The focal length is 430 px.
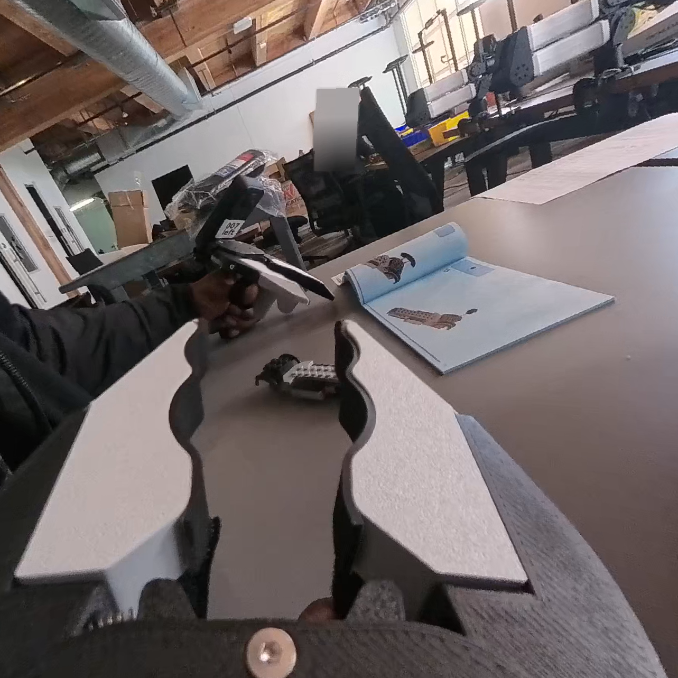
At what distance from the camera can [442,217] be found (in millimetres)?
722

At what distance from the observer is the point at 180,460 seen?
0.076 meters

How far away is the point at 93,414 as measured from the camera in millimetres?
83

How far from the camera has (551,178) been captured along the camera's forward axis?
2.200 feet

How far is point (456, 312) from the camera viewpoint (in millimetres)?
395

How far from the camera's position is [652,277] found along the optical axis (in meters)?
0.339

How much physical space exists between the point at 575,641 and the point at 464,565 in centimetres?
1.5

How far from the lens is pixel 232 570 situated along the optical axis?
0.693 feet

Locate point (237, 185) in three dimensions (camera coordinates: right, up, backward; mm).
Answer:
(-129, 183, -510)

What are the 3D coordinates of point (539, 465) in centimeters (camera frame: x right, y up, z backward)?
(9.1, -6.1, -21.6)

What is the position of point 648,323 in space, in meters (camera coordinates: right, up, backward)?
(0.179, 0.007, -0.291)

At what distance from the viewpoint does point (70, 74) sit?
4642 millimetres

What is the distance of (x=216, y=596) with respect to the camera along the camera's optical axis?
19.9cm
